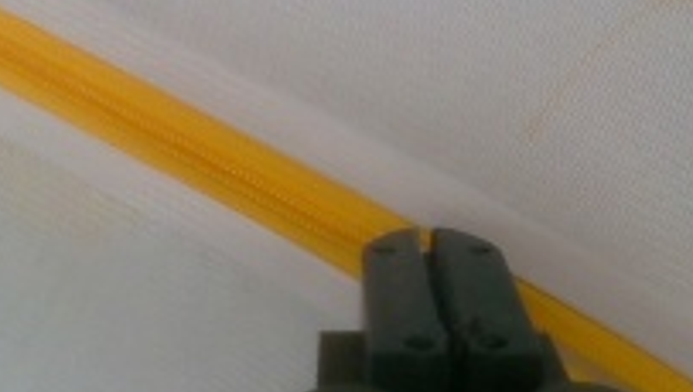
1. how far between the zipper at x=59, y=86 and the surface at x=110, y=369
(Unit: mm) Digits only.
53
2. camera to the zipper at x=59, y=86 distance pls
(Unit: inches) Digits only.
5
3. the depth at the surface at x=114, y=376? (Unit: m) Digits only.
0.14
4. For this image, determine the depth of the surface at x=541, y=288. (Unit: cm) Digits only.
11
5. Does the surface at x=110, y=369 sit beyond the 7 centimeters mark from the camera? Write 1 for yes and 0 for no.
1
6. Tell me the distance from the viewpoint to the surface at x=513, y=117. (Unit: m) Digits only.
0.12
